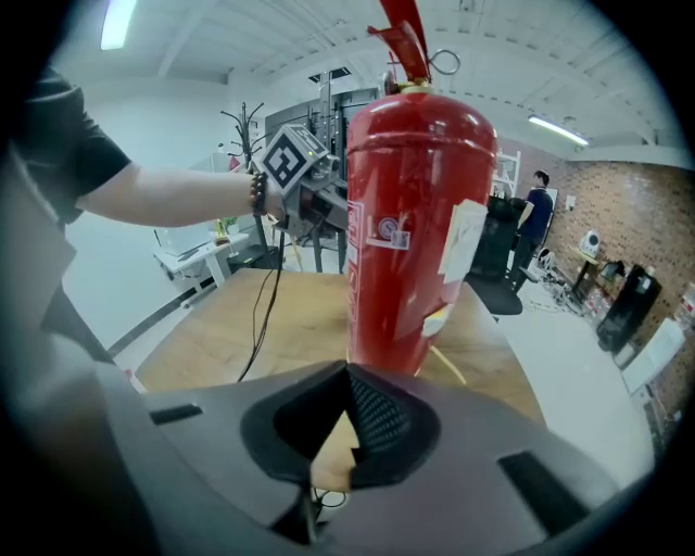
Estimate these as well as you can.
1. From the camera's point of view, is the point at (277, 253) or the wooden table near (216, 337) farther away?
point at (277, 253)
2. Tell me the distance between the wooden table near (216, 337) and the red fire extinguisher near (419, 216). (Unit: meters) Digits only.
0.527
3. The red fire extinguisher near (419, 216) is how far from the camera, in meters? Digits only.
0.093
